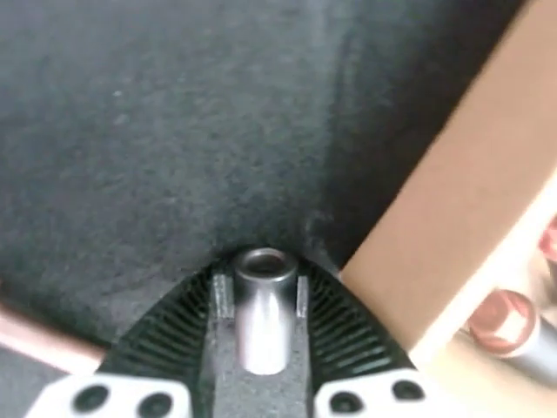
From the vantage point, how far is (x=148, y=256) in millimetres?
135

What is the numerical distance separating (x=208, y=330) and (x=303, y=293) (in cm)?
3.4

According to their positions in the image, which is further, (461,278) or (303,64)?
(303,64)

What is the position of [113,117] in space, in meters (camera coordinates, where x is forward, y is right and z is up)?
(0.117, -0.047, 0.025)

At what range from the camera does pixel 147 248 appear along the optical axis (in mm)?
133

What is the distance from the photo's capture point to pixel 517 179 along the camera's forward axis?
0.097 meters

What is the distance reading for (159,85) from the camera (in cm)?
11.6

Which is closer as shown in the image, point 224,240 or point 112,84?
point 112,84

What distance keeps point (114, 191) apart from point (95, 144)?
0.015 metres

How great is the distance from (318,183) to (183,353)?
0.074m

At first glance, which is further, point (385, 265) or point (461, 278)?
point (385, 265)

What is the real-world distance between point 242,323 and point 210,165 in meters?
0.051

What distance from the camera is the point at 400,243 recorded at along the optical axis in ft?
0.396

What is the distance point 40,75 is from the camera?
0.357 ft

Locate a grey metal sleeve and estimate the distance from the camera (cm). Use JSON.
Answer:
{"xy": [263, 322], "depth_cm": 12.0}

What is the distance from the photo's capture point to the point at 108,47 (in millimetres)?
110

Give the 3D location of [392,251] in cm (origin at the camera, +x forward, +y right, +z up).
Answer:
(12.3, 3.7, -1.5)

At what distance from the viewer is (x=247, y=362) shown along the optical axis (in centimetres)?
12.9
